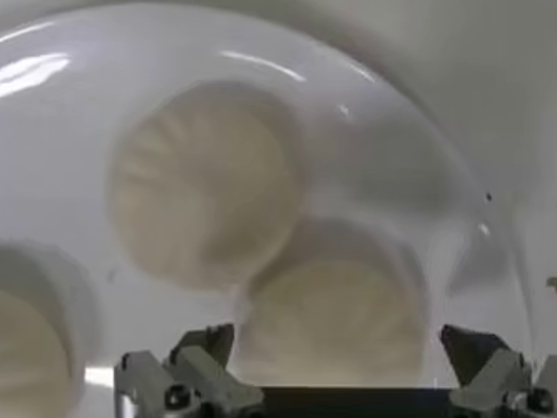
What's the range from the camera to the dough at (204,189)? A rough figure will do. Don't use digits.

ten inches

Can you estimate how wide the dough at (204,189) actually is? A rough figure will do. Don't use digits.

three inches

